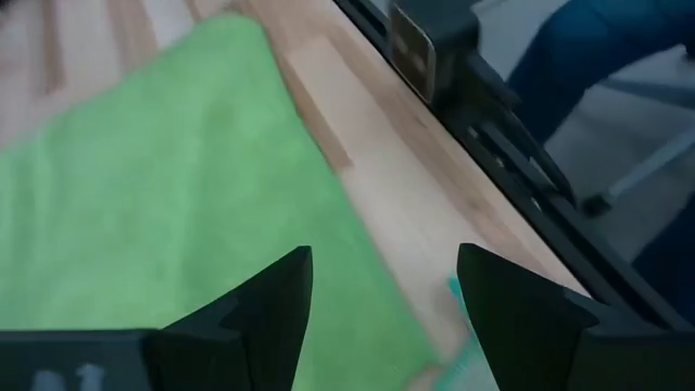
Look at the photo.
Input: Along the approach direction, how far must the gripper still advance to reach the soft light green microfiber towel at (172, 185)?
Output: approx. 122 mm
Input: The soft light green microfiber towel at (172, 185), left or right of the fingertips, and how much?
Output: 128 mm to the left
